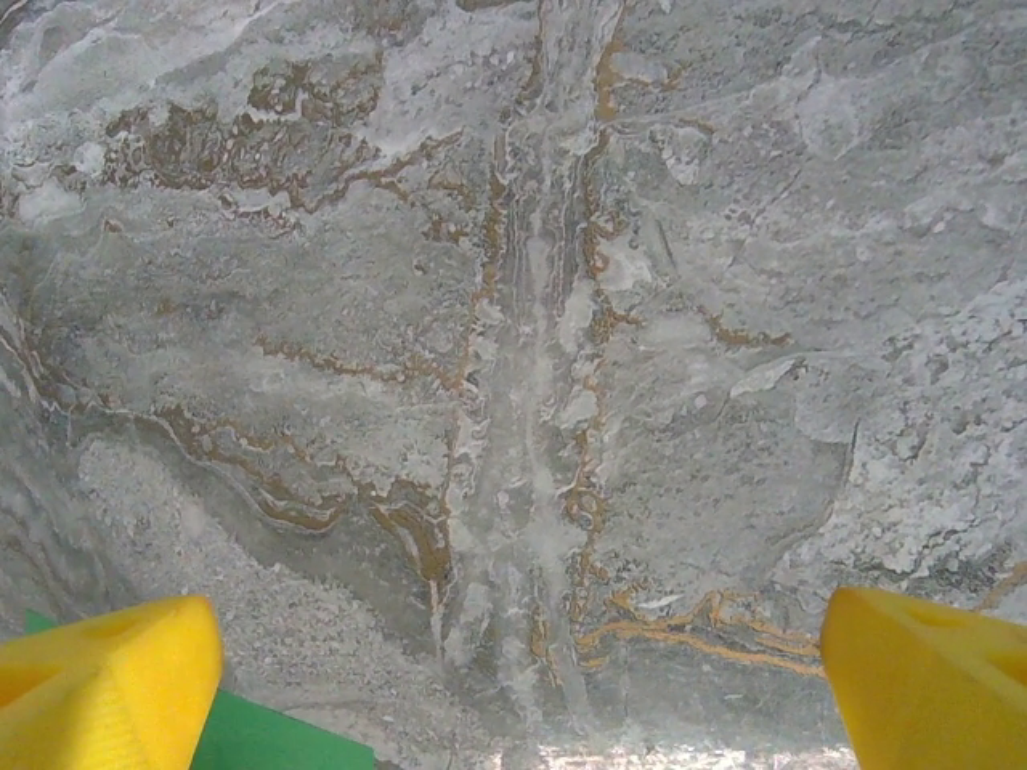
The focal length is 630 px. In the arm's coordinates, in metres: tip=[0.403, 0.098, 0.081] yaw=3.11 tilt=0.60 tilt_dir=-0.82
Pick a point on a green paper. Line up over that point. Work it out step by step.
Green paper: pixel (247, 737)
Spot straight below the gripper: (635, 525)
Error right in the picture ≈ -0.134 m
Error up in the picture ≈ -0.085 m
Picture right, in the arm's axes = (cos(yaw), sin(yaw)) = (cos(3.11), sin(3.11)) = (-1.000, 0.032)
Picture up, in the arm's axes = (-sin(yaw), cos(yaw)) = (-0.032, -1.000)
Move = error right × picture right + error up × picture up = -0.134 × (-1.000, 0.032) + (-0.085) × (-0.032, -1.000) = (0.137, 0.081) m
New position = tip + move = (0.403, 0.098) + (0.137, 0.081) = (0.540, 0.179) m
Length of the move = √(0.137² + 0.081²) = 0.159 m
Lined up already (within 0.02 m)? 0.159 ≥ 0.02, so no
